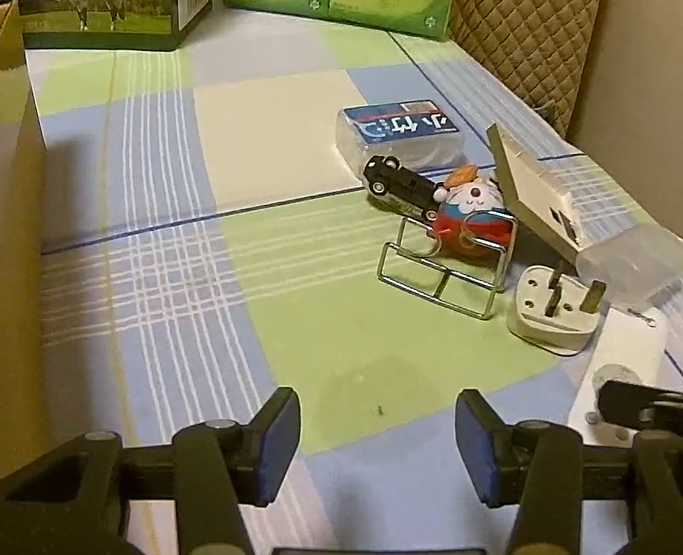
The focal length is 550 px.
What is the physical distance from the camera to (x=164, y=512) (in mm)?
217

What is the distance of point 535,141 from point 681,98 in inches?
21.63

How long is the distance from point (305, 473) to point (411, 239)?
0.17m

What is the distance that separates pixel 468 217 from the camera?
1.024ft

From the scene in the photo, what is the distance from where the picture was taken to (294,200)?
0.37 metres

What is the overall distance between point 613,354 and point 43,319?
1.047 ft

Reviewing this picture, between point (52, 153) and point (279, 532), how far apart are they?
0.33 m

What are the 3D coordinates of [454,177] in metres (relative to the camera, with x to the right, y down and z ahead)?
(0.073, -0.065, 0.351)

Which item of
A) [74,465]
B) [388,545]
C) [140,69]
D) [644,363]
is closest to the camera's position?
[74,465]

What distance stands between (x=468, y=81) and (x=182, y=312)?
36.7 cm

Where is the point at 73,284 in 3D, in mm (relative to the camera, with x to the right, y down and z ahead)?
(-159, 5, 301)

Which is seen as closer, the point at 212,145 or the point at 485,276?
the point at 485,276

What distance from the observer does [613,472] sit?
8.6 centimetres

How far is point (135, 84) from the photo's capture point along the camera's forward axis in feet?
1.51

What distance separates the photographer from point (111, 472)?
8.2cm

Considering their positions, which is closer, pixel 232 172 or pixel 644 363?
pixel 644 363

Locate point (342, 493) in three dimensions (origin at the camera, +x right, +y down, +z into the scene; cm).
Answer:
(-0.1, 9.6, 23.3)

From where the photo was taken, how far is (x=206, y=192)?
1.203 ft

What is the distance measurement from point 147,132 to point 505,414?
0.33m

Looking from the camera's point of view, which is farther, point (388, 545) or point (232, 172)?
point (232, 172)

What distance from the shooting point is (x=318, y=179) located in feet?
1.26

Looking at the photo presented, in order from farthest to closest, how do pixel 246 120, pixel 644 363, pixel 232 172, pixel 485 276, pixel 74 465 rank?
1. pixel 246 120
2. pixel 232 172
3. pixel 485 276
4. pixel 644 363
5. pixel 74 465

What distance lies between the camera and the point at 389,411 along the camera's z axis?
0.26 meters
